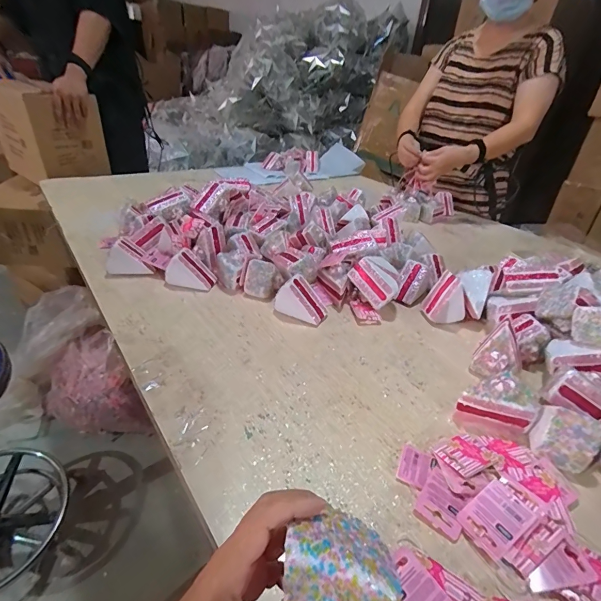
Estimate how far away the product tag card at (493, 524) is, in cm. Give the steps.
Edge pixels: (476, 546), (523, 502)
True size: about 6.2 cm
Size in pixels = sqrt((523 - 476)^2 + (546 - 502)^2) = 64 px
Focal length: about 360 px
Distance from the camera = focal length * true size / size in pixels = 360 * 6.2 / 64 = 34.9 cm
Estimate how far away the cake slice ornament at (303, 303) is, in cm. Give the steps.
Edge pixels: (281, 286), (318, 325)
True size: about 9.6 cm
Size in pixels = sqrt((318 - 281)^2 + (325 - 286)^2) = 54 px
Distance from the camera = focal length * true size / size in pixels = 360 * 9.6 / 54 = 64.0 cm
